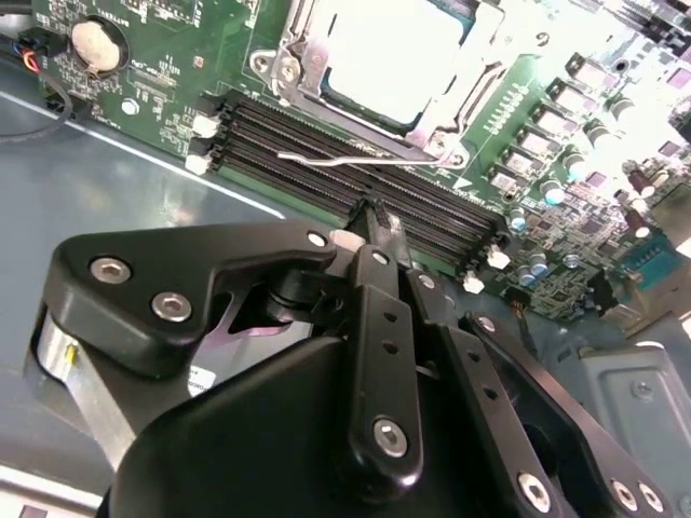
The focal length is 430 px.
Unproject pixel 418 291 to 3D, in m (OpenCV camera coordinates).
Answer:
(0.021, 0.010, 0.121)

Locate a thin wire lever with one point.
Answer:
[325, 161]

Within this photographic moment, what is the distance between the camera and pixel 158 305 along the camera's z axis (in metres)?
0.072

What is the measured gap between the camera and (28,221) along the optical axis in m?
0.160

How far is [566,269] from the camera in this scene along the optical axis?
8.89 inches

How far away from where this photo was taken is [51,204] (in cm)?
17.0

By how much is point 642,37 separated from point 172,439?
0.192 m

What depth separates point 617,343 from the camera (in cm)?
21.3

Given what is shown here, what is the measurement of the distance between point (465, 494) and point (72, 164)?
0.200 m

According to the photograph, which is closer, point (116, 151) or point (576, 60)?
point (576, 60)

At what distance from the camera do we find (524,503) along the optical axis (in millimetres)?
62

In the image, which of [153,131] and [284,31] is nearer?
[284,31]

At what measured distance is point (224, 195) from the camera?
0.700 feet

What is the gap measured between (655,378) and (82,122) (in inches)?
11.19

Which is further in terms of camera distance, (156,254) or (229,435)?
(156,254)

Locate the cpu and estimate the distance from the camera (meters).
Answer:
[394, 49], 0.160 meters

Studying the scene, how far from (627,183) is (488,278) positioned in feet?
0.245

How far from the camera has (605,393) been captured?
0.181m

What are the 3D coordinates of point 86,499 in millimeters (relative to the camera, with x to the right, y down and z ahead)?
(-65, 61, 106)
